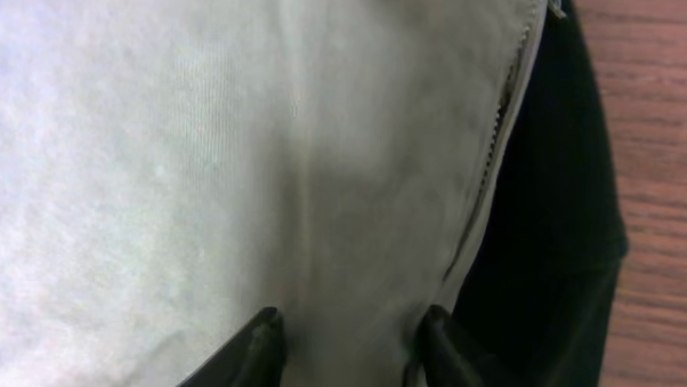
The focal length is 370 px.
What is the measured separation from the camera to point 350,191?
10.3 centimetres

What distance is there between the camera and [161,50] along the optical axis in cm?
11.9

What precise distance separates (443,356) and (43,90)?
0.146m

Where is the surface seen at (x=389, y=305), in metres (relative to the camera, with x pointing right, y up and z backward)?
(0.012, -0.029, -0.097)

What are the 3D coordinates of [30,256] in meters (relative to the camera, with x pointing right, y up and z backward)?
(-0.104, -0.021, -0.125)

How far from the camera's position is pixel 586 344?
0.339 feet

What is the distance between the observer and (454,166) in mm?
100

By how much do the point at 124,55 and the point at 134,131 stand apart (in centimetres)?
2.5

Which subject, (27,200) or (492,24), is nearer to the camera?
(492,24)

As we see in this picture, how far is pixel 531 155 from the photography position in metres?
0.105

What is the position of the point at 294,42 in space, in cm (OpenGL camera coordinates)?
(-1.4, 4.4, -10.8)

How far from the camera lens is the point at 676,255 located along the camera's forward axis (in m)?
0.108

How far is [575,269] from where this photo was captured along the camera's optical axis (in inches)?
4.05

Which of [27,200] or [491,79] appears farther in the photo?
[27,200]

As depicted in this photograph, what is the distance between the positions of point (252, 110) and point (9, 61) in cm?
8.6

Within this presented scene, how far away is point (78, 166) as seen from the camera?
0.406 ft

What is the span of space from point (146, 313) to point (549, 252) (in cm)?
12.4

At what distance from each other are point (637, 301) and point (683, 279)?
1.5cm

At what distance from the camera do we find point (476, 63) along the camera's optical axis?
10.0 cm

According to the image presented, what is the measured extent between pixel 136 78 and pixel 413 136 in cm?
9.1

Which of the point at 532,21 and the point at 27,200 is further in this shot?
the point at 27,200
